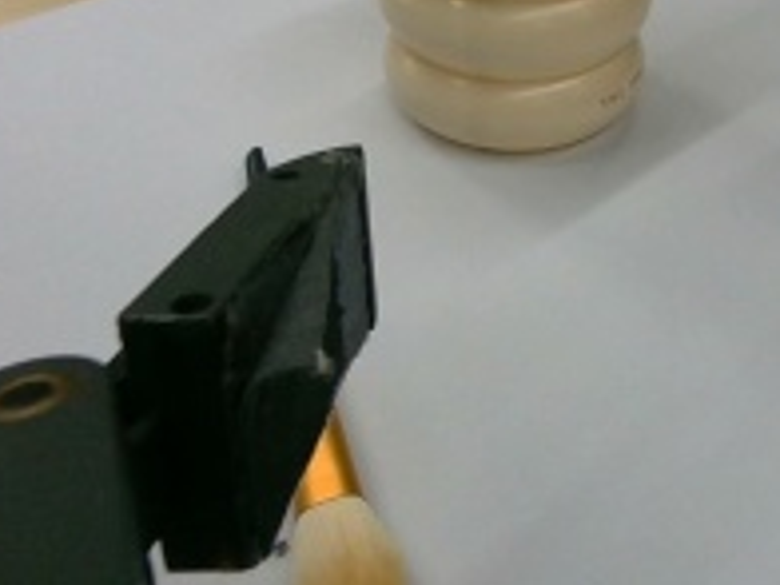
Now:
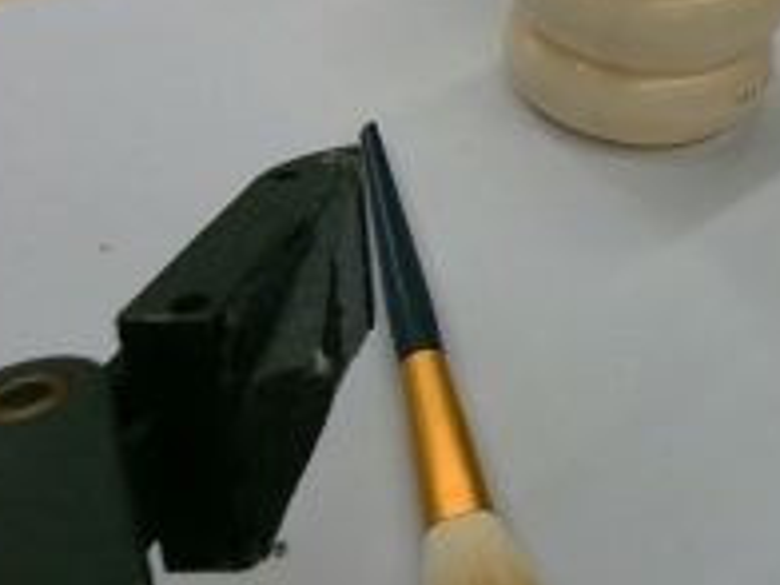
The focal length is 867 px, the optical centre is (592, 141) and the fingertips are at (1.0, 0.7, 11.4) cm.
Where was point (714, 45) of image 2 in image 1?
[577, 51]
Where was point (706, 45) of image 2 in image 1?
[569, 52]
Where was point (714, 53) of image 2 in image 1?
[577, 59]
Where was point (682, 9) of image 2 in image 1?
[542, 20]
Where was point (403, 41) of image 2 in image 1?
[295, 69]
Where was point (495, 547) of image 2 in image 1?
[360, 529]
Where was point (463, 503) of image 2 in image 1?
[332, 491]
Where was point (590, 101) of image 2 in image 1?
[466, 113]
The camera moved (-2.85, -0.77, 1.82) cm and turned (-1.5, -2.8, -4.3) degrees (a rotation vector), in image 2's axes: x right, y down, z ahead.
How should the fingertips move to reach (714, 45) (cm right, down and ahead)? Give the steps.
Same point in image 1: (577, 51)
Lens distortion: small
Without the rotation = (577, 51) rotated by (1.5, 2.8, 4.3) degrees = (627, 29)
Parallax in x = 627 - 714 = -87 px
Pixels from centre = 627 - 592 = 35 px
Depth = (focal length × move right - pixels from centre × move ahead) / parallax = (867 × (-2.85) - 35 × 1.82) / (-87) = (-2470.95 - 63.7) / (-87) = -2534.65 / (-87) = 29.1 cm
Right of the camera = (x - centre x) × depth / focal length = (714 - 592) × 29.1 / 867 = 4.1 cm
Down from the camera = (y - centre y) × depth / focal length = (45 - 141) × 29.1 / 867 = -3.2 cm
Offset = (right, down, depth) - fingertips = (4.1, -3.2, 29.1) - (1.0, 0.7, 11.4) = (3.1, -3.9, 17.7) cm
Between the fingers? no
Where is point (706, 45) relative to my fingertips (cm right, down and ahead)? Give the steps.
Same point in image 1: (569, 52)
Lens distortion: small
Without the rotation = (569, 52) rotated by (1.5, 2.8, 4.3) degrees = (619, 29)
Parallax in x = 619 - 706 = -87 px
Pixels from centre = 619 - 592 = 27 px
Depth = (focal length × move right - pixels from centre × move ahead) / parallax = (867 × (-2.85) - 27 × 1.82) / (-87) = (-2470.95 - 49.14) / (-87) = -2520.09 / (-87) = 29.0 cm
Right of the camera = (x - centre x) × depth / focal length = (706 - 592) × 29.0 / 867 = 3.8 cm
Down from the camera = (y - centre y) × depth / focal length = (45 - 141) × 29.0 / 867 = -3.2 cm
Offset = (right, down, depth) - fingertips = (3.8, -3.2, 29.0) - (1.0, 0.7, 11.4) = (2.8, -3.9, 17.6) cm
Between the fingers? no
